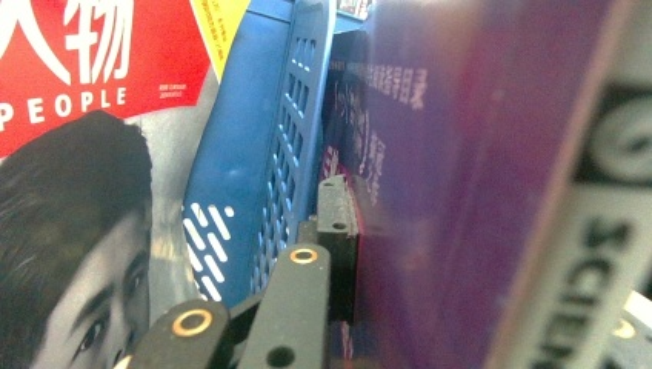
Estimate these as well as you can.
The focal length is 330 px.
Operator: Say which is more distant from the camera: the spot at <289, 19> or the spot at <103, 131>. Return JSON.
Robot: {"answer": "spot at <289, 19>"}
Operator: How far is the spot at <276, 228> to the spot at <186, 279>? Measure in cm. Return JSON.
Robot: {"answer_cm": 10}
Operator: The spot at <157, 46> is less than 7 cm from camera, true? Return JSON.
Robot: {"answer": false}
Operator: quick check: the spot at <160, 259> or the spot at <186, 279> closer to cam? Return JSON.
Robot: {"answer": "spot at <160, 259>"}
Operator: Determine whether the spot at <43, 57> is located at a distance greater than 3 cm from the camera. Return JSON.
Robot: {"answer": true}
Operator: Compute the norm of the vector from the spot at <43, 57> to the spot at <160, 259>. Measure in cm. Return JSON.
Robot: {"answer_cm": 13}
Operator: Work out how far the spot at <276, 228> is from the camera's viewpoint. Measure in cm. Return JSON.
Robot: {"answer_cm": 17}
